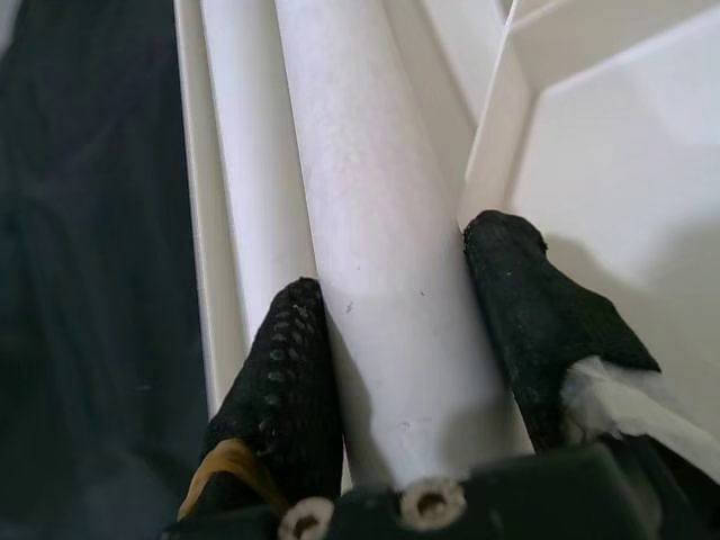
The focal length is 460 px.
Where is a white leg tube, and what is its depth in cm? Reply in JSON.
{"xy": [423, 394], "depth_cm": 7.5}
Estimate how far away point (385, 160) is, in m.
0.10
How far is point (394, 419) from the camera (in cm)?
7.5
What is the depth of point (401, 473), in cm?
7.4
